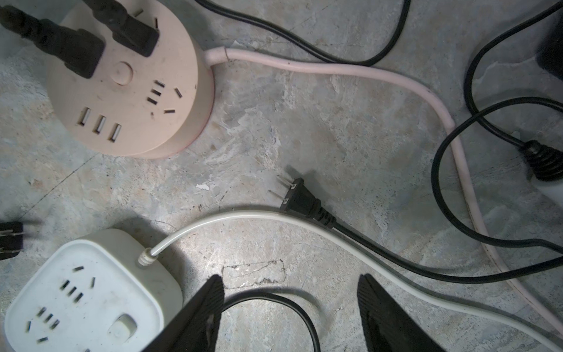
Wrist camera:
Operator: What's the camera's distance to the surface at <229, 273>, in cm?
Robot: Around 17.2 centimetres
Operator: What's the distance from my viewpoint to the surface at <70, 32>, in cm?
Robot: Around 12.6 centimetres
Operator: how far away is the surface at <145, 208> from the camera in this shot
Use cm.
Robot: Around 17.0 centimetres
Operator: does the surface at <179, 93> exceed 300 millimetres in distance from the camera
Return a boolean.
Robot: False
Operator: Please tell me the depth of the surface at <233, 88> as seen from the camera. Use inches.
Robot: Around 6.6 inches
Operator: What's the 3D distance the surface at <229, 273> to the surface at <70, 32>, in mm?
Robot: Around 193 millimetres
